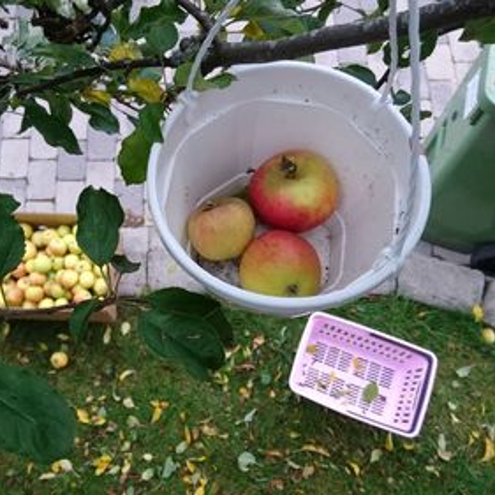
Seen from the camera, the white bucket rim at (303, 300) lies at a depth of 1.04m.
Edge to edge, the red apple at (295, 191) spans 0.09m.
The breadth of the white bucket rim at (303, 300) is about 0.24m.
